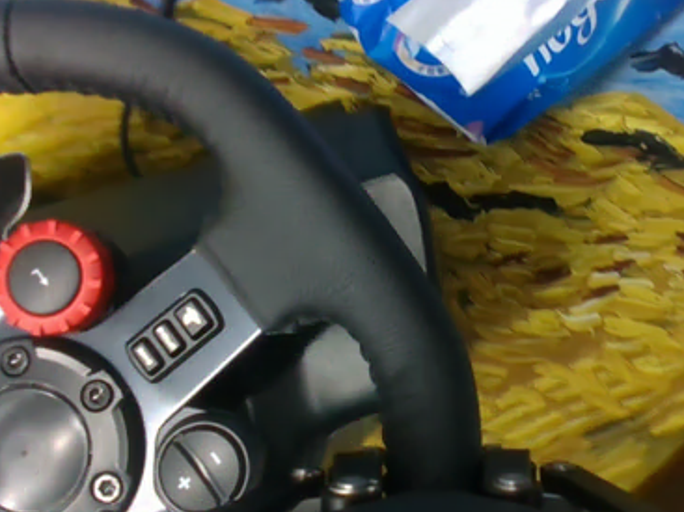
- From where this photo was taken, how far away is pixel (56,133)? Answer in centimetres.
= 37.6
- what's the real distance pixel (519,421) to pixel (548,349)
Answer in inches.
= 2.8
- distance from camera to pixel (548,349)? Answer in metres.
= 0.510
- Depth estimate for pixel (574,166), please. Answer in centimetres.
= 41.6
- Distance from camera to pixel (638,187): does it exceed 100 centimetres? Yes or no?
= no
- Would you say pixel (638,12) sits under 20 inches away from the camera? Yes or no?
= yes
